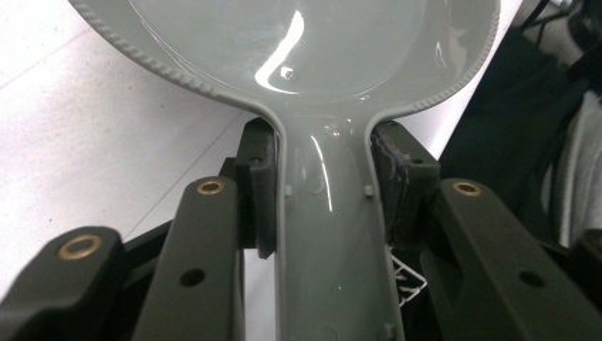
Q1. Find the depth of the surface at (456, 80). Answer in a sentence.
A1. Seen from the camera, the surface at (456, 80) lies at a depth of 11.5 centimetres.

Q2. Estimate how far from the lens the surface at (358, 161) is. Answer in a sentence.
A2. The camera sees the surface at (358, 161) at a depth of 9.6 centimetres.

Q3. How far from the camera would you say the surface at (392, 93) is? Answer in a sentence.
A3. The distance from the camera to the surface at (392, 93) is 12.0 centimetres.

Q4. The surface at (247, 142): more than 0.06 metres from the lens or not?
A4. yes

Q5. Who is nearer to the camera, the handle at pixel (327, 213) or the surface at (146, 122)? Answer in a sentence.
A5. From the camera's viewpoint, the closer of the handle at pixel (327, 213) and the surface at (146, 122) is the handle at pixel (327, 213).

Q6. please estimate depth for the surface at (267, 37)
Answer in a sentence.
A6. The surface at (267, 37) is at a depth of 12.4 centimetres.

